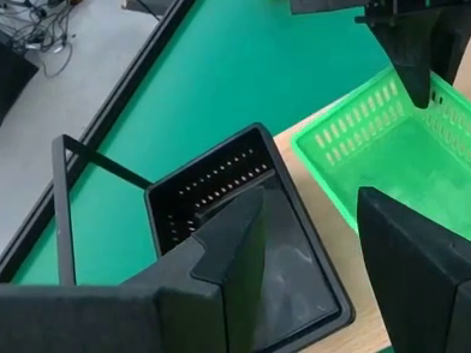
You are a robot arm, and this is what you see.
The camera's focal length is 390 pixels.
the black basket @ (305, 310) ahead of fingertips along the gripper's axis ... 13.2cm
